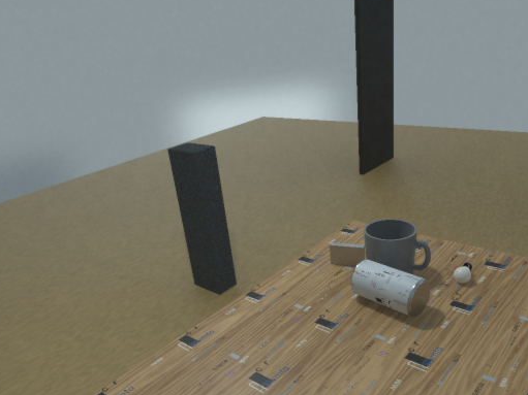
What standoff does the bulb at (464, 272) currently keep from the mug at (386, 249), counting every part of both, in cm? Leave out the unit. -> 5
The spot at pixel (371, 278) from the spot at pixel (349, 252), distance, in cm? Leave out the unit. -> 15
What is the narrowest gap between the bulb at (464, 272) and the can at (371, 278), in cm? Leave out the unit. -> 9
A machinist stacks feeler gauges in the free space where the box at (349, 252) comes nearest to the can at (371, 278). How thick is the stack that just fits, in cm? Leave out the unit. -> 7
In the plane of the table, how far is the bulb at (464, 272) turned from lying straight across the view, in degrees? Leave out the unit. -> 54
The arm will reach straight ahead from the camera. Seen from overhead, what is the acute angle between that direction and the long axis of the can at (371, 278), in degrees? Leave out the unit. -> 40
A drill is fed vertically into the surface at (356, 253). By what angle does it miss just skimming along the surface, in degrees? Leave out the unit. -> 0
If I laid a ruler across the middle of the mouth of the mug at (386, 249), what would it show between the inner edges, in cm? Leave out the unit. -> 9
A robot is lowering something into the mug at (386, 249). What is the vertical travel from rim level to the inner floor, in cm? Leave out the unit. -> 9
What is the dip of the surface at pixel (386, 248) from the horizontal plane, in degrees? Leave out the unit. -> 88
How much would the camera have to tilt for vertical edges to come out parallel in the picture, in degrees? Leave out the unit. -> 20
